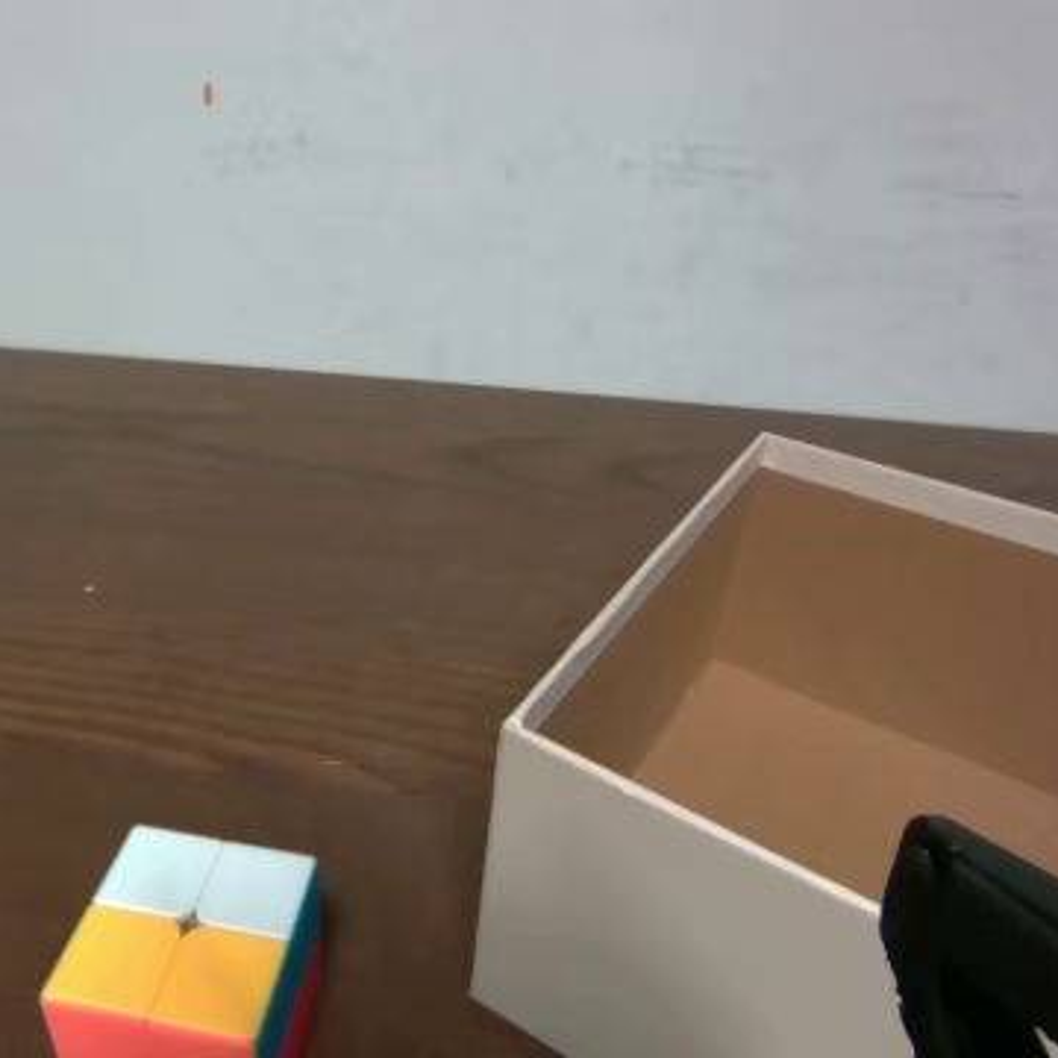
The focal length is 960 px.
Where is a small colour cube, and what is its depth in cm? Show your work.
Location: (186, 974)
Opposite edges: (69, 941), (318, 941)
Apparent size = 318 - 69 = 249 px
Actual size ≈ 5.8 cm
Depth = focal length * actual size / apparent size = 960 * 5.8 / 249 = 22.4 cm
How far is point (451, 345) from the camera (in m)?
0.604
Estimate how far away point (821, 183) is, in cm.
52.9
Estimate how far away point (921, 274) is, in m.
0.548
